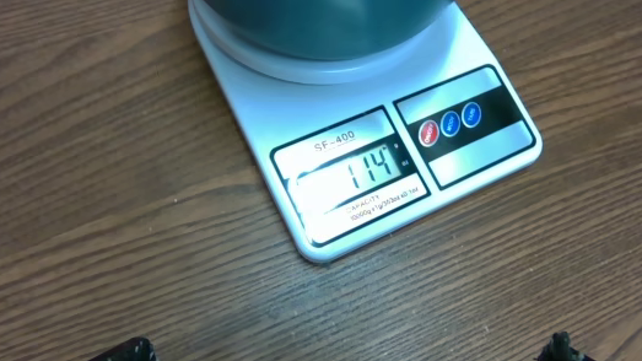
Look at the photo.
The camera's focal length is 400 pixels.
Operator: How wide does the display at x=334, y=183 measure (centimeters)?
Robot: Approximately 2.1 centimetres.
Operator: Roughly how long would you say the display at x=334, y=183 is (centimeters)?
Robot: Approximately 5.5 centimetres.
Operator: How far from the camera would you say the scale at x=386, y=131 is (centimeters)?
Robot: Approximately 21.2 centimetres.
